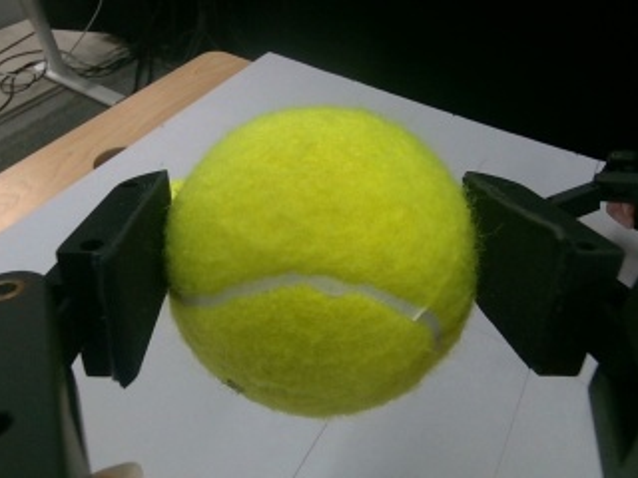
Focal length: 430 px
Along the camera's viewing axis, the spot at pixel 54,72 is 170.1 centimetres out.
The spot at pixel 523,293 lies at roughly 9.1 centimetres from the camera.
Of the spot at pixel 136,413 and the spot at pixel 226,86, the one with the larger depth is the spot at pixel 226,86.
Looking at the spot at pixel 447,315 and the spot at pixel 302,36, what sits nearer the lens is the spot at pixel 447,315.
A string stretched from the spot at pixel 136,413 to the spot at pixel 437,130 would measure 38.7 centimetres.
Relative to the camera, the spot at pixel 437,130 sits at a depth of 46.7 centimetres.
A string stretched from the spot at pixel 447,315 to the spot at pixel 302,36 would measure 142.6 centimetres.
